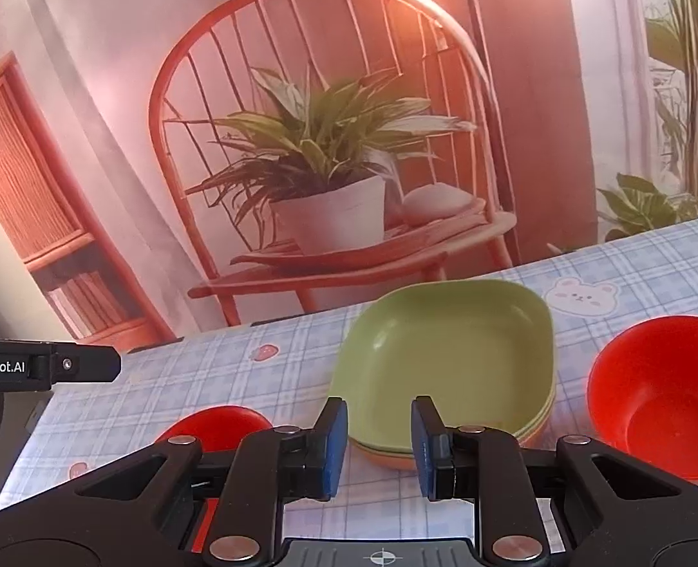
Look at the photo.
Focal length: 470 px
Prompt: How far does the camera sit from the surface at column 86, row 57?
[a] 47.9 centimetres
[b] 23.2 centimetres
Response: a

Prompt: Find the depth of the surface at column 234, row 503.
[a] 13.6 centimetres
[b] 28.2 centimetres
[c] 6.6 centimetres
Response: c

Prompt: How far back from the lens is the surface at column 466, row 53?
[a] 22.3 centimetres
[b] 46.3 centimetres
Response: b

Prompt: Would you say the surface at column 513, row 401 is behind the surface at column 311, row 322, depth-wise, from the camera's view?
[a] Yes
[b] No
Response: b

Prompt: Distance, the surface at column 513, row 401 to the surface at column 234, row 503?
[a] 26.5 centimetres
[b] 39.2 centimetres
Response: a

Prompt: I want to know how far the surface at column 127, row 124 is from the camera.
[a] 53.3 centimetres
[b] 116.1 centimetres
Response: a

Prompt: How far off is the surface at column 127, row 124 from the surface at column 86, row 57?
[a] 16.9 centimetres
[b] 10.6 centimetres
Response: b

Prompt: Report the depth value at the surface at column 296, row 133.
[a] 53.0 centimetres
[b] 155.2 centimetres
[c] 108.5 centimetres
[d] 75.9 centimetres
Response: a

